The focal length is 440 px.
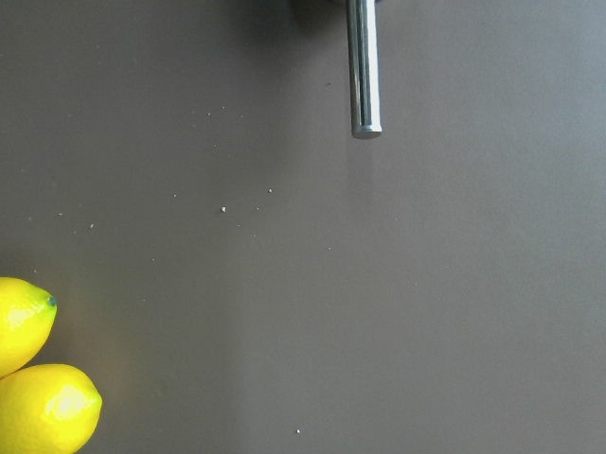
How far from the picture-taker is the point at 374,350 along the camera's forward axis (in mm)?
330

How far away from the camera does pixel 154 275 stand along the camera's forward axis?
1.072 feet

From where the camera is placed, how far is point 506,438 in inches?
13.10

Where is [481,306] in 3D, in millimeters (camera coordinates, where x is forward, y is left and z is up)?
(330, -134, -61)

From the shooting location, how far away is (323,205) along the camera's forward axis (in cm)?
32.7

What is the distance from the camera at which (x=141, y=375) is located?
1.077ft

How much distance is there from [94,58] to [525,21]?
1.056 ft

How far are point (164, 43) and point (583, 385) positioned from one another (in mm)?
408

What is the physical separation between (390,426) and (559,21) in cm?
33.0

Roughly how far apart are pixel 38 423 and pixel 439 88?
1.149ft

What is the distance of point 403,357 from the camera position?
0.33m

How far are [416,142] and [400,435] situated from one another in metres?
0.22

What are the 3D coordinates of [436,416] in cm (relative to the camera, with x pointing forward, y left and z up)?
(33.2, -10.0, -14.5)

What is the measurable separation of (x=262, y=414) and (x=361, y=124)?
0.22 m

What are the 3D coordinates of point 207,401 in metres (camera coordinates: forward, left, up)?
(0.329, 0.072, -0.132)

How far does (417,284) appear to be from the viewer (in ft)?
1.08

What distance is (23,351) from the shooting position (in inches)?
11.20

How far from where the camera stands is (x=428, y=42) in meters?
0.33
